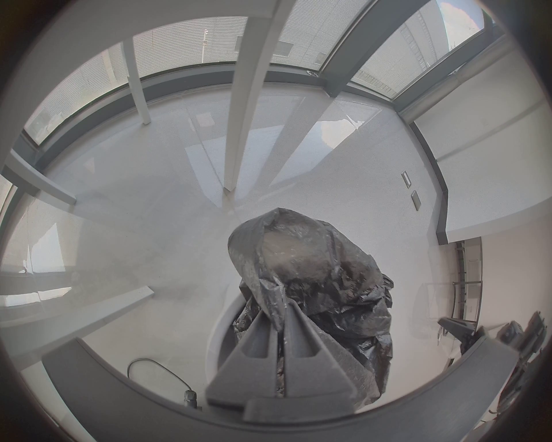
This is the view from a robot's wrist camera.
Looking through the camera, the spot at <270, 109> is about 0.49 m away.
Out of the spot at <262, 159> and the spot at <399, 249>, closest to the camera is the spot at <262, 159>.
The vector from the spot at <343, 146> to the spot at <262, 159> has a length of 0.41 m.
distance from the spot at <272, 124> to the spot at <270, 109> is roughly 0.09 m
